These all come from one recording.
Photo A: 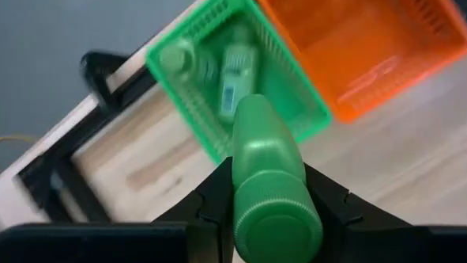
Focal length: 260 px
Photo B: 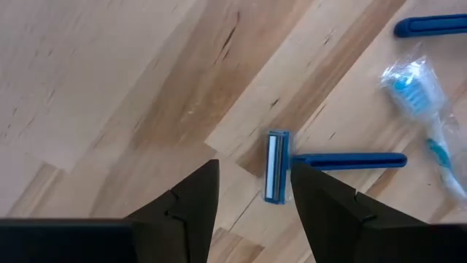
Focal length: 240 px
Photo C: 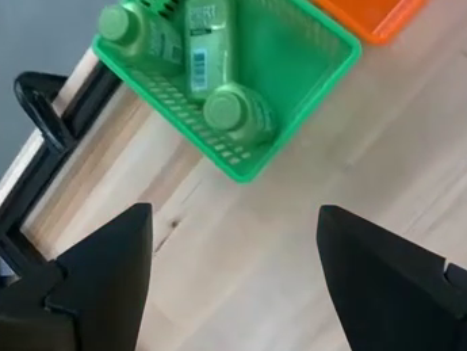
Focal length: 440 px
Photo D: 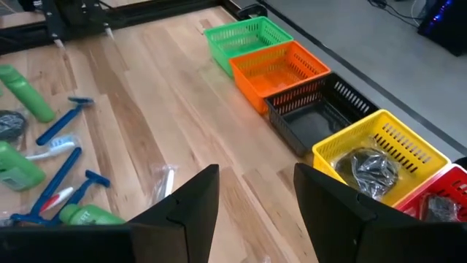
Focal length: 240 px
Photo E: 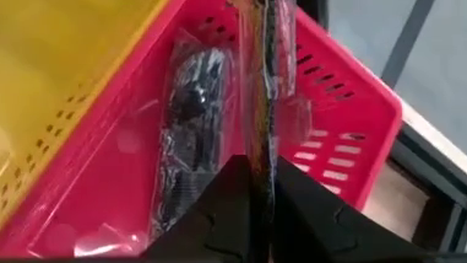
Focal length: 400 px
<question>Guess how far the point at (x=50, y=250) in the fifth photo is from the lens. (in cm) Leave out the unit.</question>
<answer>16.9</answer>
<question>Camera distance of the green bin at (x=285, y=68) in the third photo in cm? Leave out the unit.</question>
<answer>32.3</answer>
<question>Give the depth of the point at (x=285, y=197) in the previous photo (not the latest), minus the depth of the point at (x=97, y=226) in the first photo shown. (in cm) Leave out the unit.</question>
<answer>29.6</answer>
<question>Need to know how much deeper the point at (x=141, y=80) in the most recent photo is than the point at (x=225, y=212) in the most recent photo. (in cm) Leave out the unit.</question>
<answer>11.2</answer>
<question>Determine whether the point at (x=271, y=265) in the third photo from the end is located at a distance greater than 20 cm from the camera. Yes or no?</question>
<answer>yes</answer>
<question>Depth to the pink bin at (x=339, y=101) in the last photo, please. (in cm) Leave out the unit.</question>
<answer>19.0</answer>
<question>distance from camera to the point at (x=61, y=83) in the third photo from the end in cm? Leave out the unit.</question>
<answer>38.6</answer>
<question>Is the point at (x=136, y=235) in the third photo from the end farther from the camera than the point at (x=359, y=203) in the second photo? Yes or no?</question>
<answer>yes</answer>
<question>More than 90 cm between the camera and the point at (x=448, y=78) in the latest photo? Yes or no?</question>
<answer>yes</answer>
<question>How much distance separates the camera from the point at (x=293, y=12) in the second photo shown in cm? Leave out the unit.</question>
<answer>11.8</answer>
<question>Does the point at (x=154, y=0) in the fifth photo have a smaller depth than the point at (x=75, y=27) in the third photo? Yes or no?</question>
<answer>yes</answer>
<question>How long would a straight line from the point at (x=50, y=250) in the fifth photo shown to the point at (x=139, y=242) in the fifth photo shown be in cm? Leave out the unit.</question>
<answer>3.7</answer>
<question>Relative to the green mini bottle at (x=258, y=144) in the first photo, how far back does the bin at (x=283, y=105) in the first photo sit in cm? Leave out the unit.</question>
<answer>19.1</answer>
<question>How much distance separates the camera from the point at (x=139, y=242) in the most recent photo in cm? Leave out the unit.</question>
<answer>18.5</answer>
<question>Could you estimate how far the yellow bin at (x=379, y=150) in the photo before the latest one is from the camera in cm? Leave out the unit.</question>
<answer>37.3</answer>
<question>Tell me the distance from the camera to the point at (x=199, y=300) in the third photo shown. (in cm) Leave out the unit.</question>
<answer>35.9</answer>
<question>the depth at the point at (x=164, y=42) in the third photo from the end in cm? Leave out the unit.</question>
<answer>29.4</answer>
